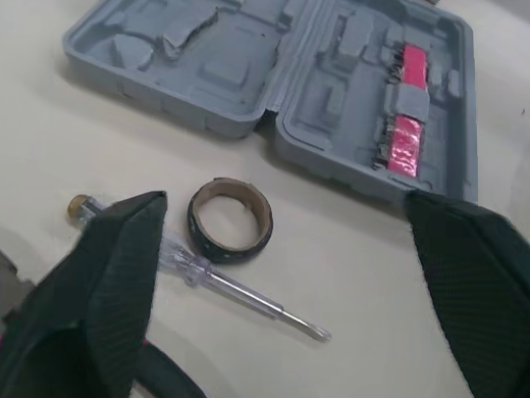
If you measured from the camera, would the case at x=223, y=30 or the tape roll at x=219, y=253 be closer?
The tape roll is nearer the lens.
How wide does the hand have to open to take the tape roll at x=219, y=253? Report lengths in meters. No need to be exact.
Approximately 0.04 meters.
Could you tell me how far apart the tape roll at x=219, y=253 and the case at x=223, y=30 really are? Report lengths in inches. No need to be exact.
Approximately 6 inches.
